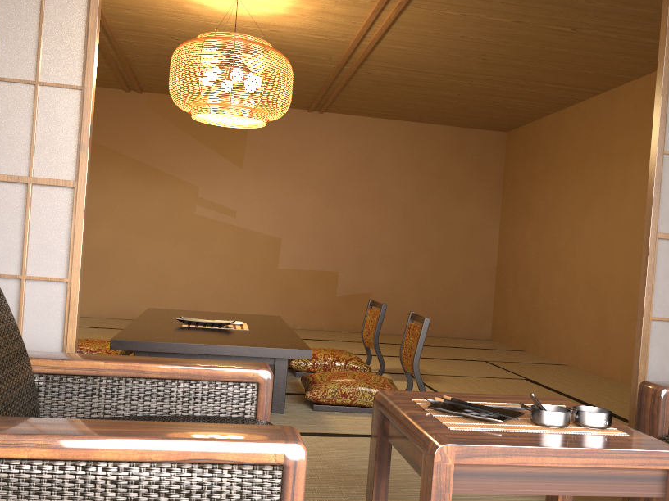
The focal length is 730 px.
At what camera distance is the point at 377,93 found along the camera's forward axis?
7.24m

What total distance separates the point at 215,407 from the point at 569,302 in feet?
18.2

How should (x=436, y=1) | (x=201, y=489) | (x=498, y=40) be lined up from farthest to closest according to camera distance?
(x=498, y=40)
(x=436, y=1)
(x=201, y=489)

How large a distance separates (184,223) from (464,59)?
147 inches

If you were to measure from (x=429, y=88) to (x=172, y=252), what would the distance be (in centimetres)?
332

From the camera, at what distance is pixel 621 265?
598 cm

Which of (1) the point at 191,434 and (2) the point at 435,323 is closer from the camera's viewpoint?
(1) the point at 191,434

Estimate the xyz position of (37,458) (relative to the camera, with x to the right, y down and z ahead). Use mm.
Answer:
(-454, 319, 1111)

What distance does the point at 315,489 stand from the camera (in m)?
2.59

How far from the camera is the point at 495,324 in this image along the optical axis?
856cm

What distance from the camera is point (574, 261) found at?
267 inches

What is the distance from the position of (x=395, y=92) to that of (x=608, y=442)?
19.8ft

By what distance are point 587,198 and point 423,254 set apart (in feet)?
7.69

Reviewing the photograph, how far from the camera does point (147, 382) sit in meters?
1.87

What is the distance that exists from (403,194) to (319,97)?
5.46ft

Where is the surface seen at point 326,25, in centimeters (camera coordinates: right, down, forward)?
(-5, -161, 527)

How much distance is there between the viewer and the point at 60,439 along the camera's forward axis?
111cm

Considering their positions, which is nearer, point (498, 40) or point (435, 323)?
point (498, 40)

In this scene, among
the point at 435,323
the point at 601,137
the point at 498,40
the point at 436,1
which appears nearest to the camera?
the point at 436,1

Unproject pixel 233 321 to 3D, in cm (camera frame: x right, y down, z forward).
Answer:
(-64, 45, 457)

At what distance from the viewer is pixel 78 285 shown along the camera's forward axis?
2.23 meters

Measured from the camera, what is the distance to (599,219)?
6.39 m
